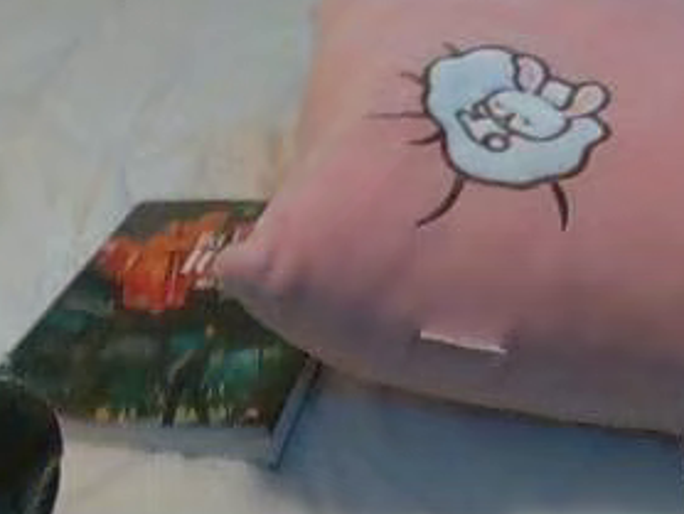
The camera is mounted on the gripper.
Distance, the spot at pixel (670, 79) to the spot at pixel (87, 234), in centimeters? Around 33 cm.
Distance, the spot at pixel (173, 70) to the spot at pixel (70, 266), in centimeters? Around 34 cm.
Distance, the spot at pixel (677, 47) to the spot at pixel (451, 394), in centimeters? Around 17 cm.
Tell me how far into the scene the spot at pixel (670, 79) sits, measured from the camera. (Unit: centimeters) Around 39 cm.
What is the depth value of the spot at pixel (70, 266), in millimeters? Around 530 mm.
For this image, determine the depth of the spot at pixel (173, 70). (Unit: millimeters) Around 832 mm.
